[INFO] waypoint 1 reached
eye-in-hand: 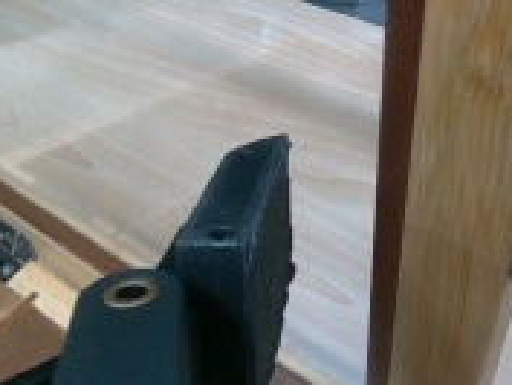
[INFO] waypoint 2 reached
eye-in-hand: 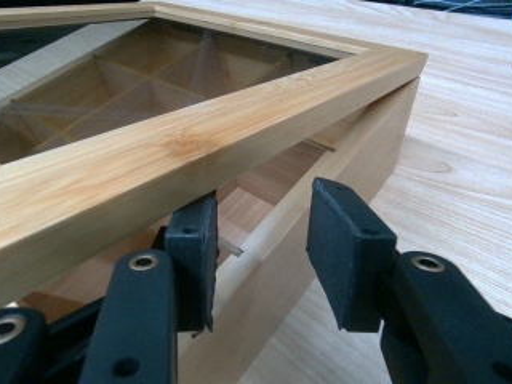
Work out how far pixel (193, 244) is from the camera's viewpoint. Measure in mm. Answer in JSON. {"value_mm": 71}
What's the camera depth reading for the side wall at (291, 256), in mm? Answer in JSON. {"value_mm": 155}
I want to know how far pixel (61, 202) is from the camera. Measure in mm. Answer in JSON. {"value_mm": 66}
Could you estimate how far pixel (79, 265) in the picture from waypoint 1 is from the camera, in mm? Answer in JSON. {"value_mm": 224}
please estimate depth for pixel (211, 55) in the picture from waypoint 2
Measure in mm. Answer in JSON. {"value_mm": 271}
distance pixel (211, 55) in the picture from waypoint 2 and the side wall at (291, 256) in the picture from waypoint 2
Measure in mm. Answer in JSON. {"value_mm": 186}
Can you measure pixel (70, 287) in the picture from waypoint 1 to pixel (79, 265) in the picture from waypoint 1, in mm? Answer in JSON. {"value_mm": 10}
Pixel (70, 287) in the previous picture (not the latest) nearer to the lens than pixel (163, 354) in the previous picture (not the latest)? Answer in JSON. {"value": false}
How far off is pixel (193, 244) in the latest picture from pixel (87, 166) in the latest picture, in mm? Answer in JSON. {"value_mm": 30}
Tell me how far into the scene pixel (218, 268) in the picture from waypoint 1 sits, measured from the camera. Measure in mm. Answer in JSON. {"value_mm": 75}
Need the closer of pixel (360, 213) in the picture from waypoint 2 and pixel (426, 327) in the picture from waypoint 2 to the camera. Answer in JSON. {"value": "pixel (426, 327) in the picture from waypoint 2"}
